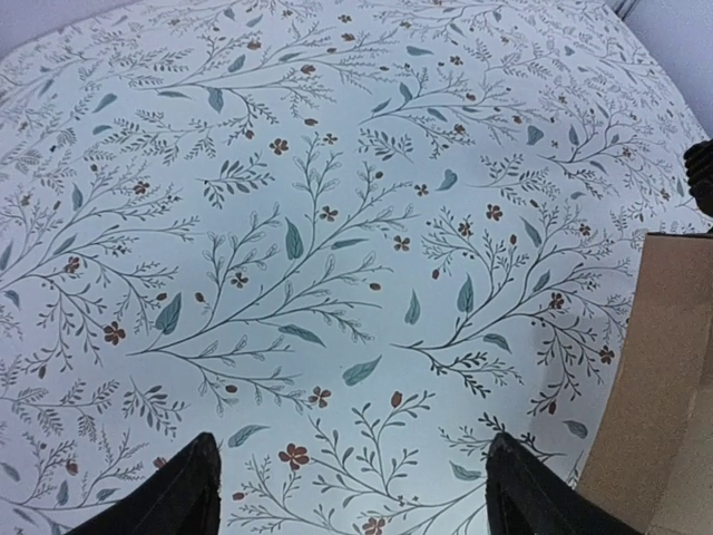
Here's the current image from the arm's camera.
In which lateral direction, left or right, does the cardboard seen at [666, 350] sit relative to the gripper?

right

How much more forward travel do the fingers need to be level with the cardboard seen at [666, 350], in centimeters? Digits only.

5.2

